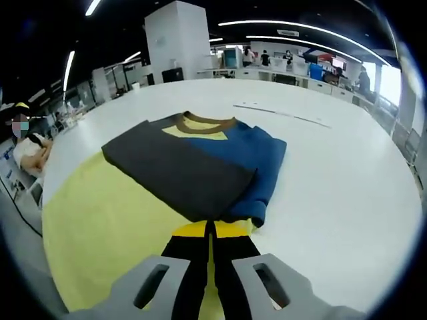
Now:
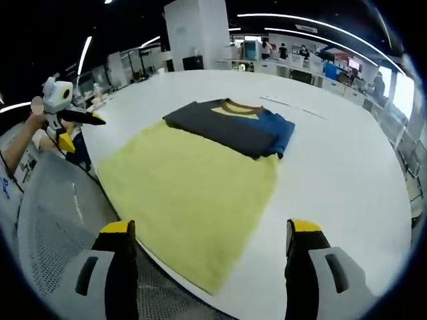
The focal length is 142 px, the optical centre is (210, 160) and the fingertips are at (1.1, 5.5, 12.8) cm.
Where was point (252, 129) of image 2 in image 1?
[210, 159]
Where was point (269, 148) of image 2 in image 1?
[237, 204]
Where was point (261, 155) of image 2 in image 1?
[221, 219]
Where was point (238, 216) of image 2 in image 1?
out of view
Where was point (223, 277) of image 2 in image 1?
out of view
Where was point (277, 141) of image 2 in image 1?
[255, 186]
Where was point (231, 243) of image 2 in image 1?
out of view
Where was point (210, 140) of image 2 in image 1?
[142, 187]
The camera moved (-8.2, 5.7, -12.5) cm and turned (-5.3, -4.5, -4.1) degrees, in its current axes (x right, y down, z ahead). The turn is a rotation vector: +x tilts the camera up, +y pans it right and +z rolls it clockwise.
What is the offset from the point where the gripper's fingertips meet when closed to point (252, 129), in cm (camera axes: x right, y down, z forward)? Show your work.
Match in image 1: (210, 159)
Lens distortion: too large to triangulate
Depth by eye ≈ 31.8 cm
Right of the camera ≈ 9.8 cm
Down from the camera ≈ -7.2 cm
Offset = (right, down, depth) - fingertips = (9.8, -7.2, 31.8) - (1.1, 5.5, 12.8) = (8.7, -12.7, 19.0) cm
Between the fingers? no
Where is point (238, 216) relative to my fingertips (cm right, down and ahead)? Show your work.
Match in image 1: out of view, so can't triangulate
Depth by eye ≈ 17.8 cm
Right of the camera ≈ 3.7 cm
Down from the camera ≈ 7.6 cm
Offset = (right, down, depth) - fingertips = (3.7, 7.6, 17.8) - (1.1, 5.5, 12.8) = (2.6, 2.1, 5.0) cm
Between the fingers? no
